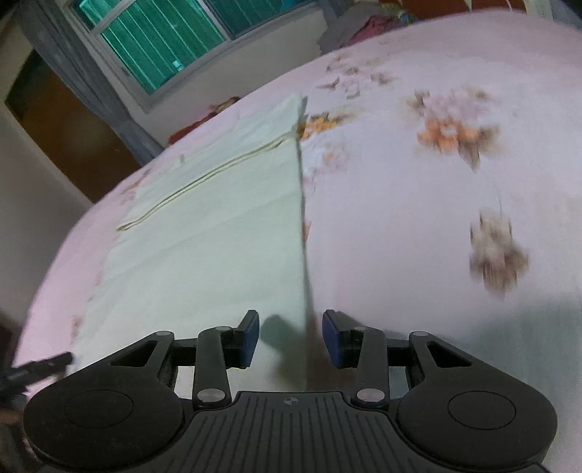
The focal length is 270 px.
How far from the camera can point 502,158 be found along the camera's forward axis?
0.15m

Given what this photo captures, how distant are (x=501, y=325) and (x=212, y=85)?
2.14 m

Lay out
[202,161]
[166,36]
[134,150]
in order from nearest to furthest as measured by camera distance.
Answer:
[202,161], [166,36], [134,150]

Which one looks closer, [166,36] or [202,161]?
[202,161]

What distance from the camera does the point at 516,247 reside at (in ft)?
0.38

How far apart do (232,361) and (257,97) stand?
0.60 m

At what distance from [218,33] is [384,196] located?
204.8cm

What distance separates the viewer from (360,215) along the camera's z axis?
7.49 inches

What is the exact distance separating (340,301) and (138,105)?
228.7 cm

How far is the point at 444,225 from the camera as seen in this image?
0.15 metres

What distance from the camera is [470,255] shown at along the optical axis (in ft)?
0.43

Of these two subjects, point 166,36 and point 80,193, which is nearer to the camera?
point 166,36

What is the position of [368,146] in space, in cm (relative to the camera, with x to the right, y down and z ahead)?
(7.3, -10.0, 23.5)

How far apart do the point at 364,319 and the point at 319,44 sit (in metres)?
1.81

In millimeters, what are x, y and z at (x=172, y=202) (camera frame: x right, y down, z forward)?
(-183, -77, 383)

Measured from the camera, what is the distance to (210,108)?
1.77 m

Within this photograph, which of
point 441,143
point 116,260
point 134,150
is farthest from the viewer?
point 134,150

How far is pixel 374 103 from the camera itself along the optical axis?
28.6cm

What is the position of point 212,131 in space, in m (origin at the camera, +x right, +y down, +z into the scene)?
(-0.175, -0.264, 0.533)

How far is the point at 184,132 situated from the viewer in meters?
1.50

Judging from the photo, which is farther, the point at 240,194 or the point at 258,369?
the point at 240,194

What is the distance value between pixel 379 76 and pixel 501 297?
37.3 centimetres

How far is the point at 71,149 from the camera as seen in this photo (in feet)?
5.61
